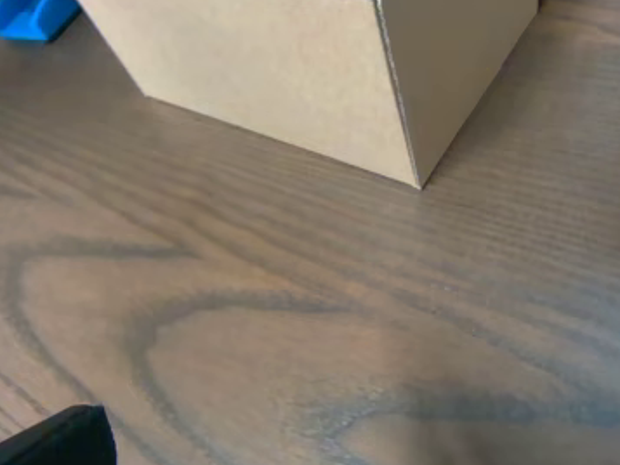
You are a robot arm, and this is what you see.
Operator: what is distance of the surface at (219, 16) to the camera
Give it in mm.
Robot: 226 millimetres.
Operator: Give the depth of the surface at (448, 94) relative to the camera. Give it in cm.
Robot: 23.8 centimetres.
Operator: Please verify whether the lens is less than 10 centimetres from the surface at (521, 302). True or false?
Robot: False.
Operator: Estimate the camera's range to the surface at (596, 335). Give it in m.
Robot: 0.189 metres.
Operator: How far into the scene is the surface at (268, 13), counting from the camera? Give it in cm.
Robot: 20.5 centimetres.
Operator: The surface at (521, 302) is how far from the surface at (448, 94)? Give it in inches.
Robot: 3.7 inches.
